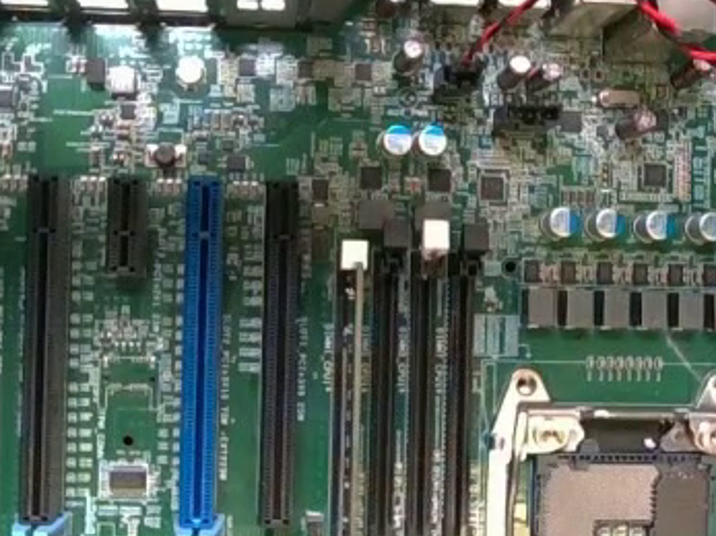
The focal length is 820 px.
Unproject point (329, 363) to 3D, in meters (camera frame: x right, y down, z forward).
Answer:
(-0.008, 0.026, 0.220)

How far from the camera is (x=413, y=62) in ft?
0.708

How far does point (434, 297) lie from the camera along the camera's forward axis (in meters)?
0.223

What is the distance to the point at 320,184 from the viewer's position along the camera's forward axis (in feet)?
0.726

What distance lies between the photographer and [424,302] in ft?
0.715

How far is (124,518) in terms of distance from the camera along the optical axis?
21.3cm

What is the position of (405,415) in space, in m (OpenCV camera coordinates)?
(0.013, 0.040, 0.221)

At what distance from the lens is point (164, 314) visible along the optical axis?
0.708 ft

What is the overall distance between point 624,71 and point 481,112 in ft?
0.139

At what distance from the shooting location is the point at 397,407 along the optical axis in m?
0.221

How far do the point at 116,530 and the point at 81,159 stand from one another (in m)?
0.100

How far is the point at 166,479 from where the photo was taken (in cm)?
21.5

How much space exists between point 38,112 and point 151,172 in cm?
3.4

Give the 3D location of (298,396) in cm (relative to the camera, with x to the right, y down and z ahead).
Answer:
(-1.6, 3.5, 21.9)

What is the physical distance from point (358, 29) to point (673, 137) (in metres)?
0.093

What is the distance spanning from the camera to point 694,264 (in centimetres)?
23.2

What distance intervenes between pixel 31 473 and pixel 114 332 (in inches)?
1.62

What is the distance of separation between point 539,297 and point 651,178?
4.8cm
